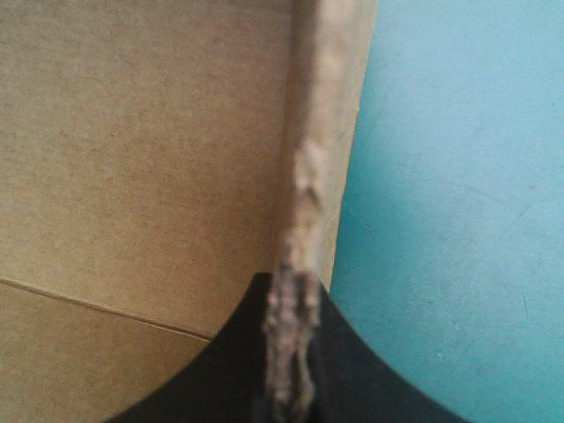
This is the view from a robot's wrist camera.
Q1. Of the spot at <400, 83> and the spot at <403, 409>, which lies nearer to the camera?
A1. the spot at <403, 409>

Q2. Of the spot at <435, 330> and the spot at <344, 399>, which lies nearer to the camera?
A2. the spot at <344, 399>

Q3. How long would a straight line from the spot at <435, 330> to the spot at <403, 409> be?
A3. 6.9 in

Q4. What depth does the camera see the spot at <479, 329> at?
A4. 8.6 in

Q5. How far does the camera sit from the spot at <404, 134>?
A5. 8.6 in

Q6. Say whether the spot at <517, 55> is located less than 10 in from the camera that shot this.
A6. yes

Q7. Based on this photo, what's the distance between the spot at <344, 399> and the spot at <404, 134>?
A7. 6.8 in

